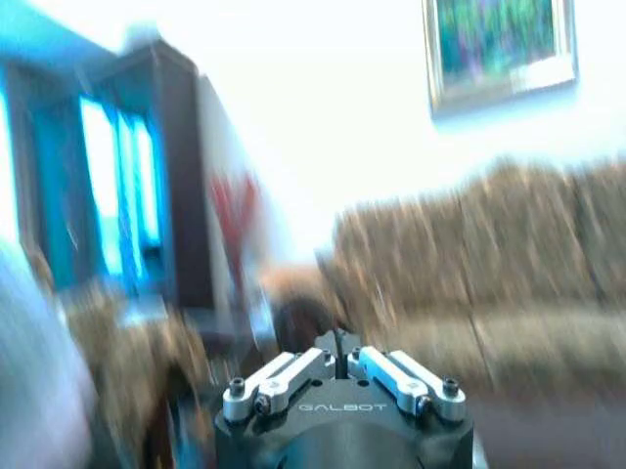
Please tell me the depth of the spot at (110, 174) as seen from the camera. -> 8.5 feet.
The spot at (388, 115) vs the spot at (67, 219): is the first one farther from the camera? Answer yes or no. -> No.
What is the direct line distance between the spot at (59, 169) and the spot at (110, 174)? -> 2.1 feet.
